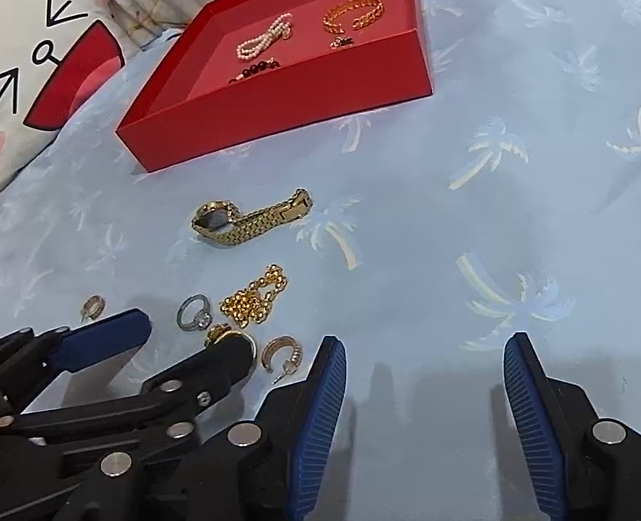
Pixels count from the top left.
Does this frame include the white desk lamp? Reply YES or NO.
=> NO.
What depth does the camera see the point at [181, 380] at? No need to be exact.
=> 14 cm.
Depth reading at the jewelry at [249, 301]? No need to be exact. Write NOT_FOUND for anything that's not in the picture.
=> 21 cm.
What depth would a depth sensor at the camera report for the point at [614, 210]? No need to be exact.
=> 16 cm.
Estimate how far from the lens the tray at [276, 100] is. No need to be exact. Write NOT_FOUND for anything that's not in the picture.
=> 28 cm.
